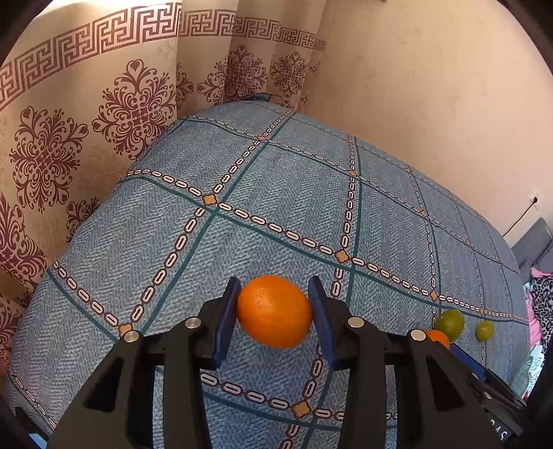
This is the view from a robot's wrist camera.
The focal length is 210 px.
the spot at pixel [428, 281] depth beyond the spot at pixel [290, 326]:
9.6 cm
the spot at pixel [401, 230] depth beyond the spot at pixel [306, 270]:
5.5 cm
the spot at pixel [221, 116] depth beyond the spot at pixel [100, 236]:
14.4 cm
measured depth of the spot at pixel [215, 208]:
18.1 cm
